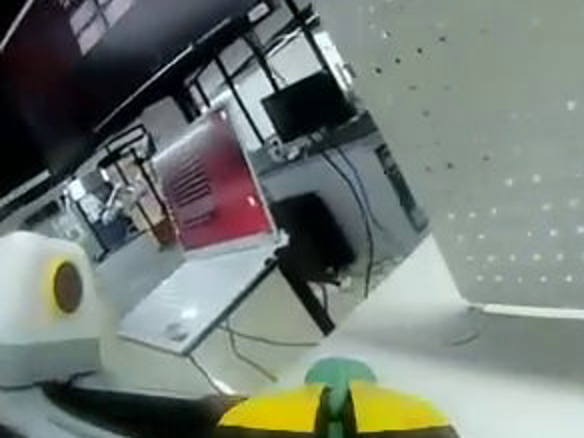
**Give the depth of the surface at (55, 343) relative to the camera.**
Roughly 150 mm.

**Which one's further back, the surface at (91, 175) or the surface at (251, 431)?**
The surface at (91, 175).

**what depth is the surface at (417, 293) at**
Roughly 550 mm.

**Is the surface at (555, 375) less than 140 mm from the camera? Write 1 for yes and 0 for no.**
0

